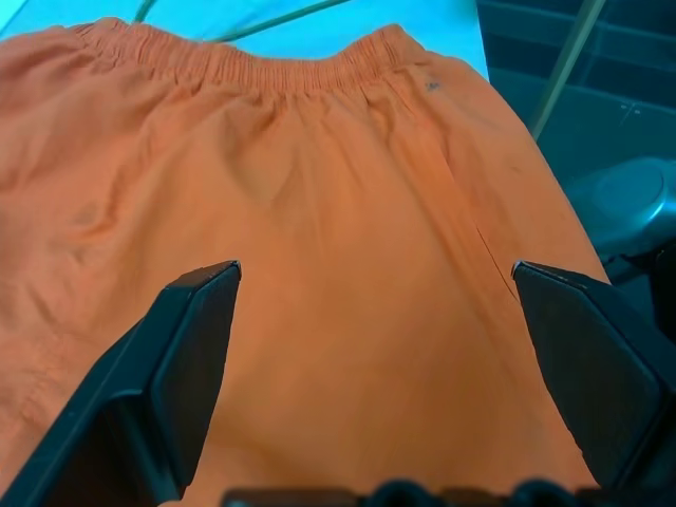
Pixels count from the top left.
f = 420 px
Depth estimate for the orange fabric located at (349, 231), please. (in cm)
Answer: It's roughly 19.7 centimeters from the lens.
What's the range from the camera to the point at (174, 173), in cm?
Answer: The depth is 21.2 centimeters.
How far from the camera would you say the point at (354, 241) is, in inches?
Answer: That's 7.6 inches.
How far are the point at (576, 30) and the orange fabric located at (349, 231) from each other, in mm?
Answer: About 785 millimeters.
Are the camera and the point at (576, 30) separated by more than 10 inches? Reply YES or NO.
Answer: YES
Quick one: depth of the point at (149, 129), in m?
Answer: About 0.238 meters from the camera.
